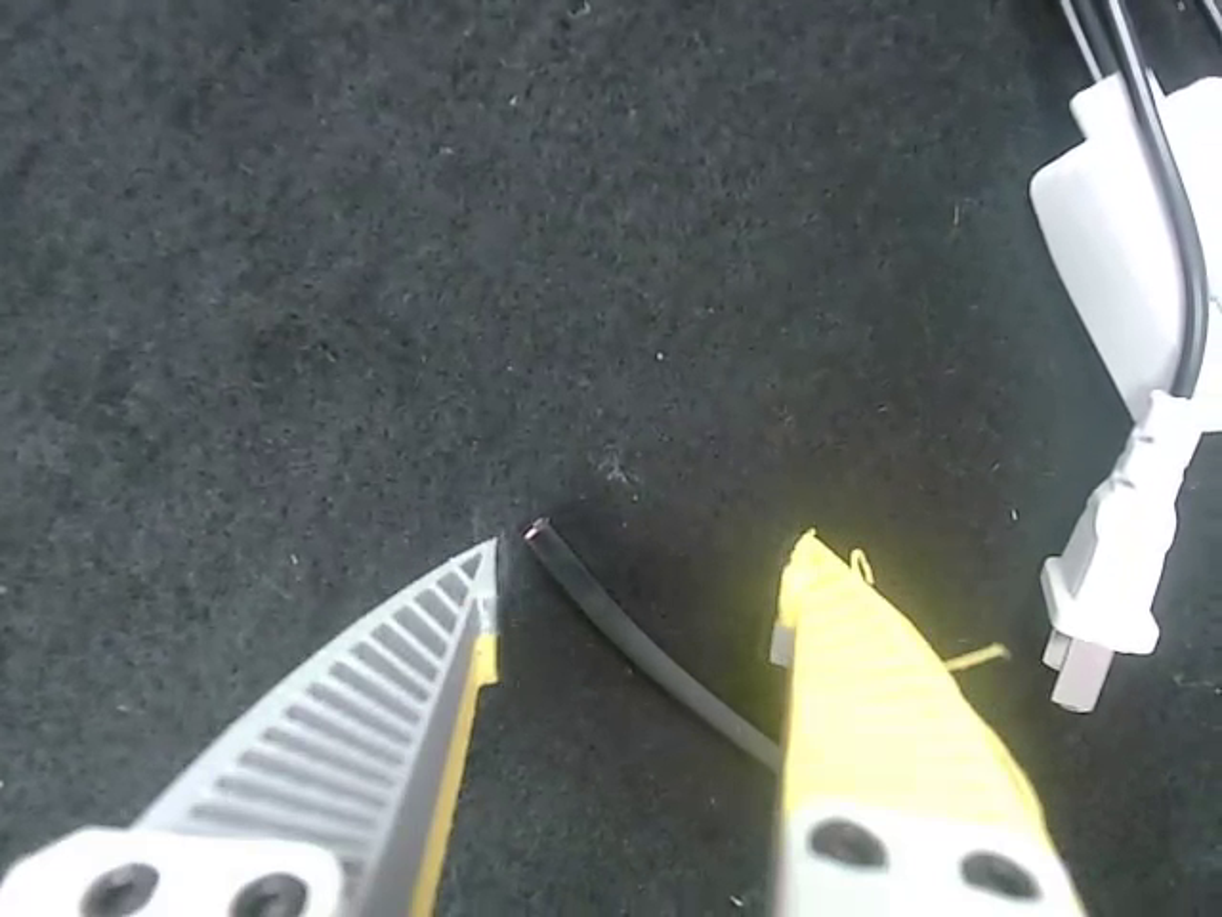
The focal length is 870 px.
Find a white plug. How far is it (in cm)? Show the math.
Pixel: (1100, 583)
Endpoints: (1078, 712), (1139, 416)
Size in pixels = √((1139 − 1078)² + (712 − 416)²) = 302 px
Actual size ≈ 4.7 cm
Distance from the camera = focal length × actual size / size in pixels = 870 × 4.7 / 302 = 13.5 cm
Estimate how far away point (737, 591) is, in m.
0.140
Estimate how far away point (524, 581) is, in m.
0.136
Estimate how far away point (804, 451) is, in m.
0.139
